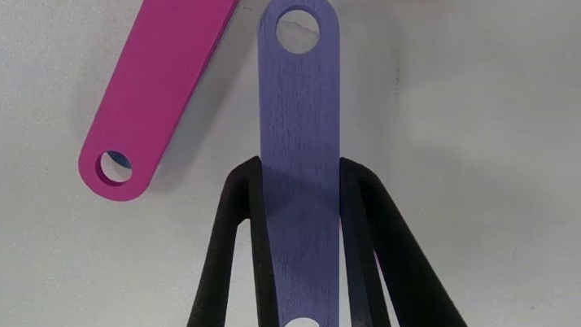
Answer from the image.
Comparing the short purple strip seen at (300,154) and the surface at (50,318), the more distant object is the surface at (50,318).
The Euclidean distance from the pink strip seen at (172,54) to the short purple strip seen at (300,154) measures 43 mm.
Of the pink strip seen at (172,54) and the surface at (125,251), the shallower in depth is the pink strip seen at (172,54).
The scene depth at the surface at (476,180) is 149 mm.
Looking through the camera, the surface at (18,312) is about 160 mm away.
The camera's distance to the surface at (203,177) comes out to 149 mm.
